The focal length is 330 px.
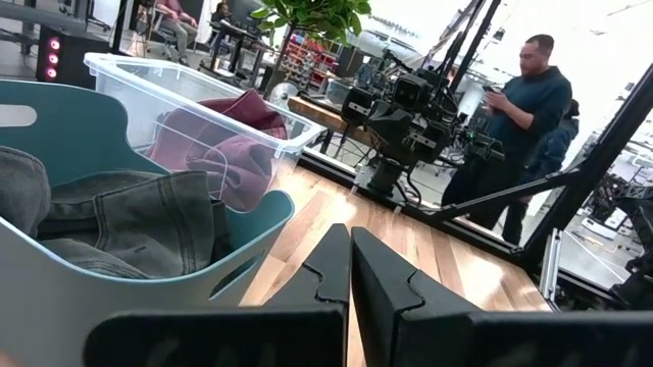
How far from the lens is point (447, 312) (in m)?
0.057

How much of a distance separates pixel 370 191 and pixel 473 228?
300 mm

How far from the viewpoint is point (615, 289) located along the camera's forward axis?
2.576ft

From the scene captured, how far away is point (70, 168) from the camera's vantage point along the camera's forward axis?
0.351 metres

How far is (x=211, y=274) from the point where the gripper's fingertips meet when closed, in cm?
12.2

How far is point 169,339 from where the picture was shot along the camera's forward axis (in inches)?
1.36

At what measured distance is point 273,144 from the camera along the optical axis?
34.6 cm

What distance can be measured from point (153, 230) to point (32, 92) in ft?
0.593

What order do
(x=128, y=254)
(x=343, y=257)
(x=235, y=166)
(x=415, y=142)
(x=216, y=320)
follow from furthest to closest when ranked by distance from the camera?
(x=415, y=142) → (x=235, y=166) → (x=128, y=254) → (x=343, y=257) → (x=216, y=320)

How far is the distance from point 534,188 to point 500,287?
281 mm

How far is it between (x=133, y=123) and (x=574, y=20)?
14.463 ft

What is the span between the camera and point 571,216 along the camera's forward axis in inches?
30.42

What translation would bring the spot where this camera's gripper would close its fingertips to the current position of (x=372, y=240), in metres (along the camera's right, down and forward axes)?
(0.002, -0.004, -0.017)

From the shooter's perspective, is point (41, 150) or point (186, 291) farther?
point (41, 150)

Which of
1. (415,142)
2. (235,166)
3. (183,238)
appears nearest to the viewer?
(183,238)

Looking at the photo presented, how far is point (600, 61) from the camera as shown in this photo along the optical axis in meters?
3.342

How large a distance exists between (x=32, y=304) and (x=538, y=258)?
0.949 meters

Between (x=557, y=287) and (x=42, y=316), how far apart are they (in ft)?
3.066

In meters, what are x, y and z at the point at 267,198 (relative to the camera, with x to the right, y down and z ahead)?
(-0.058, 0.012, 0.316)

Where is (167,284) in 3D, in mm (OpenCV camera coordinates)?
(-83, 51, 168)

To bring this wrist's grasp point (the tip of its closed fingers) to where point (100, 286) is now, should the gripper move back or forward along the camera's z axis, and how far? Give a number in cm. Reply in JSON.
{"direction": "forward", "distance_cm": 4.8}

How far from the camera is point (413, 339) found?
0.053 m

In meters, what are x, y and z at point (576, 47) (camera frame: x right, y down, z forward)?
(2.597, -1.452, 3.417)

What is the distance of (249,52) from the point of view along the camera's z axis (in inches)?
158.55

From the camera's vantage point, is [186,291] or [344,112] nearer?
[186,291]

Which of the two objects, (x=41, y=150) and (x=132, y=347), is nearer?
(x=132, y=347)

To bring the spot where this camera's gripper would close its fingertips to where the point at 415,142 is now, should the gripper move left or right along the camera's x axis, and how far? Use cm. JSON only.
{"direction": "right", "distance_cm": 13.9}
